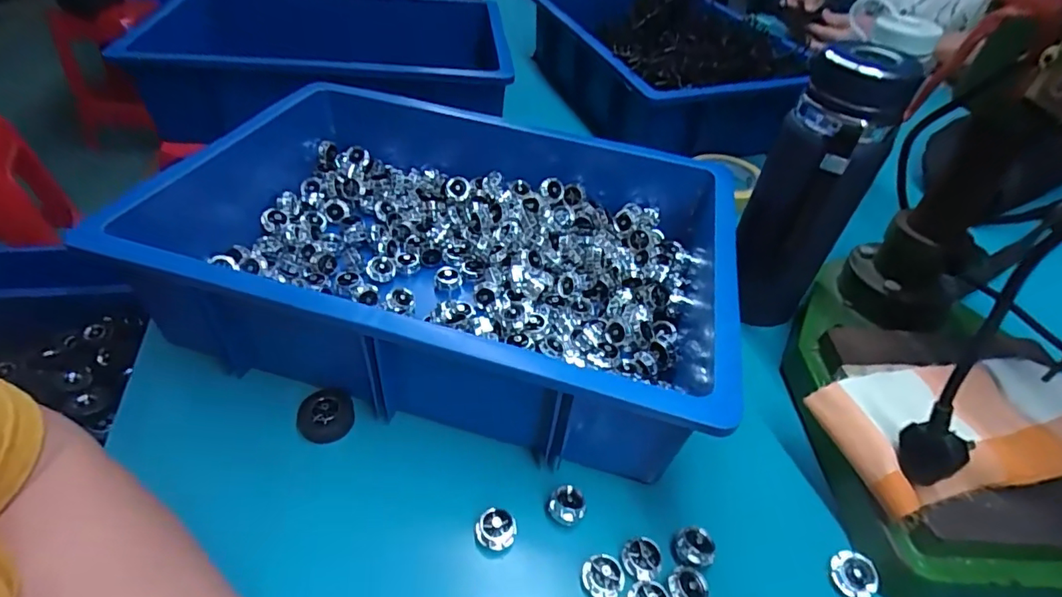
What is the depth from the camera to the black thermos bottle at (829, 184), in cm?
45.1
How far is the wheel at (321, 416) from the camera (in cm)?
37.6
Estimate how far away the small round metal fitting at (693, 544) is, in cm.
33.9
